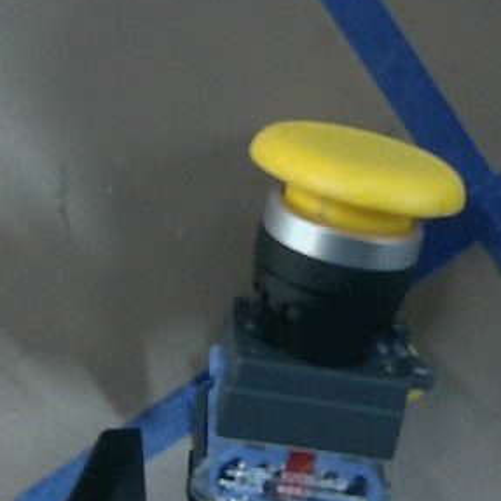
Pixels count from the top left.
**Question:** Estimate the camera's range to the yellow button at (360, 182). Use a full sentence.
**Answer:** From the viewpoint of this photo, the yellow button at (360, 182) is 13.3 centimetres away.

